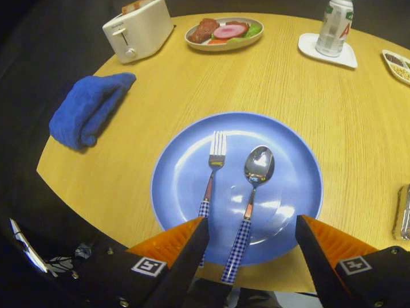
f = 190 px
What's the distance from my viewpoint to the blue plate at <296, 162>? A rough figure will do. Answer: 21cm.
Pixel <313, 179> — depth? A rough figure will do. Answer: 18cm.
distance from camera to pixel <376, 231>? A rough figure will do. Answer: 14cm.
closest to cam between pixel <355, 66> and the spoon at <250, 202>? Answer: The spoon at <250, 202>.
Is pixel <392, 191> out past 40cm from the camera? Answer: No.
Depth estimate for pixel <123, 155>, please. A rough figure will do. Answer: 30cm.
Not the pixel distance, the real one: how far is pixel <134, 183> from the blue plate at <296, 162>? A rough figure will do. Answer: 23cm.
